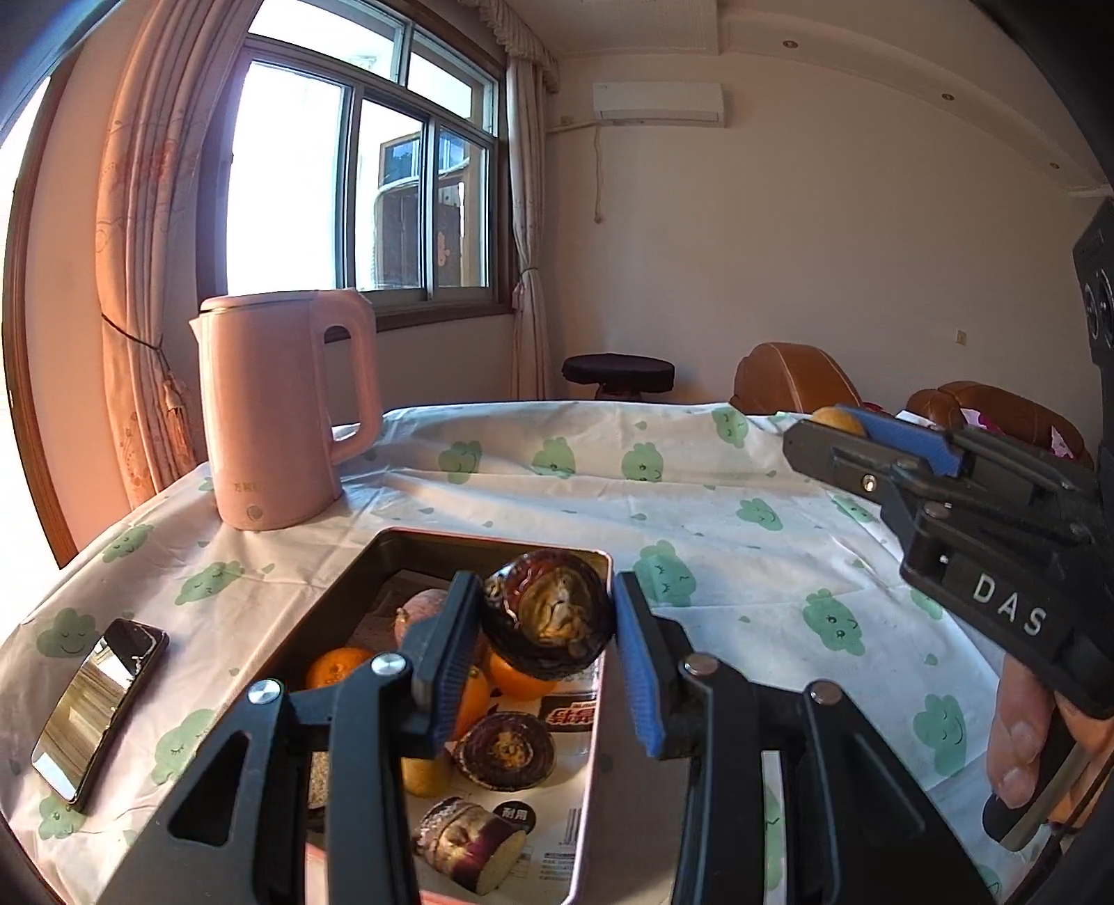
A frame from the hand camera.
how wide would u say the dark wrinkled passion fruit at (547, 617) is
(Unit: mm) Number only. 34
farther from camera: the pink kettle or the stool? stool
